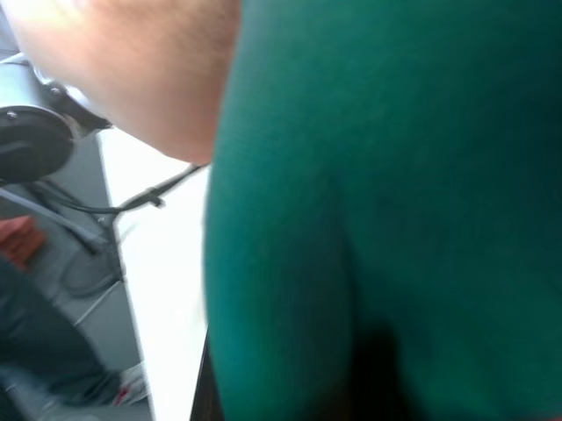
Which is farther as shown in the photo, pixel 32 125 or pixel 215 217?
pixel 32 125

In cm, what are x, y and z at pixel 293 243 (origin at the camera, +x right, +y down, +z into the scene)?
(0.3, 0.6, 5.8)

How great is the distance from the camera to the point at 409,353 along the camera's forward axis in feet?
0.209

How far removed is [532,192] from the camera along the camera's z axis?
0.055 metres

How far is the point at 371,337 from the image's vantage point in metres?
0.066

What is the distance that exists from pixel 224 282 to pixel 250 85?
3.5 centimetres

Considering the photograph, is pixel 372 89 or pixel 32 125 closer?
pixel 372 89

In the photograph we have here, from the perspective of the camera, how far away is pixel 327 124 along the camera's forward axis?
0.056 meters

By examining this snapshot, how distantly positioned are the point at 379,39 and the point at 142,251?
1.163ft

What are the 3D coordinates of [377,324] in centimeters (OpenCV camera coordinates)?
(1.9, 2.2, 6.5)

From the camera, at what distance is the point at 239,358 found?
0.198 feet

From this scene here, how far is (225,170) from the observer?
6.1 cm

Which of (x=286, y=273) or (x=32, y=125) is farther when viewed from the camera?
(x=32, y=125)

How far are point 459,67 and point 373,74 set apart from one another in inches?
0.51

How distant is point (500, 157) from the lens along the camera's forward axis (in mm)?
54

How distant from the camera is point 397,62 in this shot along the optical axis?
0.172 feet

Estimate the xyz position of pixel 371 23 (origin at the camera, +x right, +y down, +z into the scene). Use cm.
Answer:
(1.4, -2.8, 5.2)

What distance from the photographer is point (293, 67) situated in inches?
2.29

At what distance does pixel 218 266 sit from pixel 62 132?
230mm
